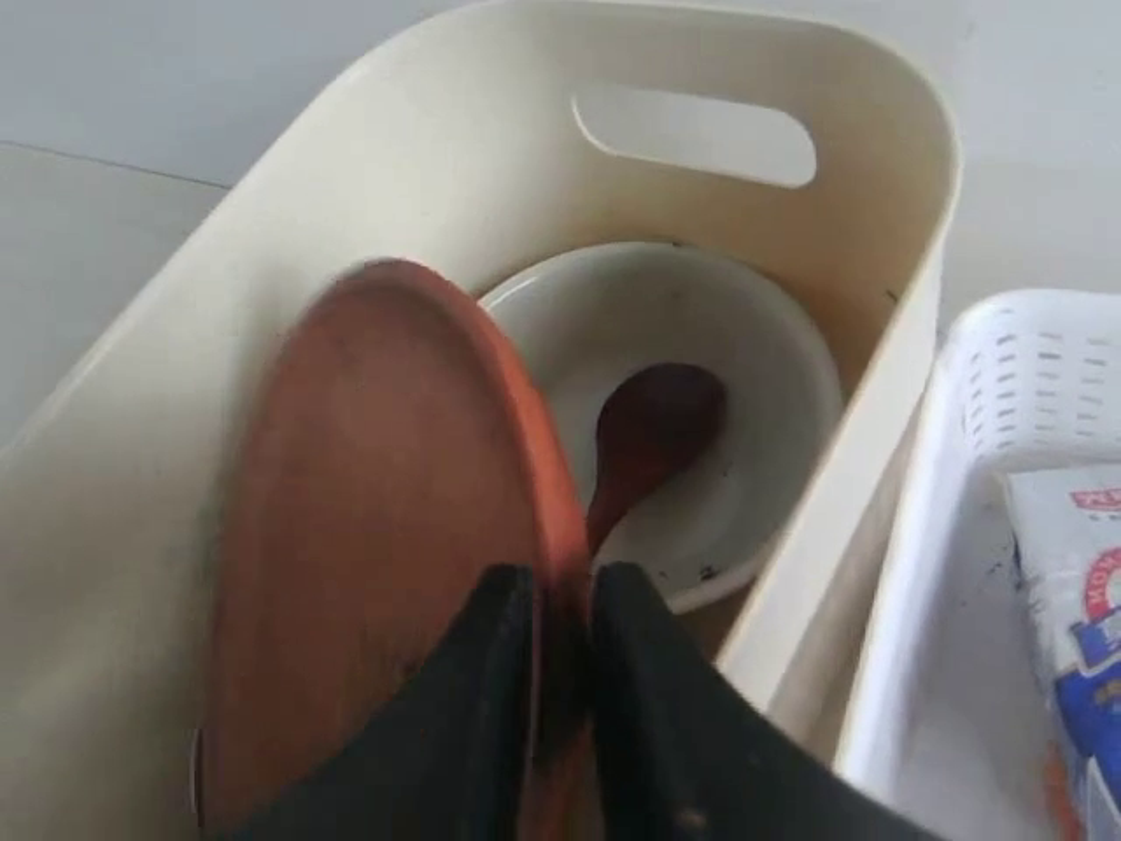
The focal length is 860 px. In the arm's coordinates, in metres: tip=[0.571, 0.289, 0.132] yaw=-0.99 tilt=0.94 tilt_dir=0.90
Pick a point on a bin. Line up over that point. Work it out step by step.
Bin: pixel (876, 230)
Going straight down, the gripper lands at: (568, 629)
Gap right in the picture ≈ 0.054 m
Gap up in the picture ≈ 0.112 m
Picture right, in the arm's axes = (cos(yaw), sin(yaw)) = (cos(-0.99), sin(-0.99)) = (0.549, -0.836)
Picture up, in the arm's axes = (-sin(yaw), cos(yaw)) = (0.836, 0.549)
Move = gap right * picture right + gap up * picture up = 0.054 * (0.549, -0.836) + 0.112 * (0.836, 0.549) = (0.123, 0.016) m
Goal = tip + move = (0.571, 0.289) + (0.123, 0.016) = (0.694, 0.305) m
Distance to move = sqrt(0.123^2 + 0.016^2) = 0.124 m
Already lined up (within 0.02 m)? 0.124 >= 0.02, so no
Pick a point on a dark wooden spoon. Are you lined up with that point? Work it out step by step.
Dark wooden spoon: pixel (652, 430)
Going straight down, the gripper lands at: (568, 629)
Gap right in the picture ≈ -0.021 m, ignoring height (the point only appears right of the landing spot because of the viewpoint)
Gap up in the picture ≈ 0.095 m
Picture right, in the arm's axes = (cos(yaw), sin(yaw)) = (cos(-0.99), sin(-0.99)) = (0.549, -0.836)
Picture up, in the arm's axes = (-sin(yaw), cos(yaw)) = (0.836, 0.549)
Move = gap right * picture right + gap up * picture up = -0.021 * (0.549, -0.836) + 0.095 * (0.836, 0.549) = (0.068, 0.070) m
Goal = tip + move = (0.571, 0.289) + (0.068, 0.070) = (0.639, 0.359) m
Distance to move = sqrt(0.068^2 + 0.070^2) = 0.098 m
Lined up (within 0.02 m)? 0.098 >= 0.02, so no
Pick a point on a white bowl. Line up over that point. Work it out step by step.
White bowl: pixel (771, 368)
Going straight down, the gripper lands at: (568, 629)
Gap right in the picture ≈ 0.019 m
Gap up in the picture ≈ 0.107 m
Picture right, in the arm's axes = (cos(yaw), sin(yaw)) = (cos(-0.99), sin(-0.99)) = (0.549, -0.836)
Picture up, in the arm's axes = (-sin(yaw), cos(yaw)) = (0.836, 0.549)
Move = gap right * picture right + gap up * picture up = 0.019 * (0.549, -0.836) + 0.107 * (0.836, 0.549) = (0.100, 0.043) m
Goal = tip + move = (0.571, 0.289) + (0.100, 0.043) = (0.671, 0.332) m
Distance to move = sqrt(0.100^2 + 0.043^2) = 0.109 m
Already lined up (within 0.02 m)? 0.109 >= 0.02, so no
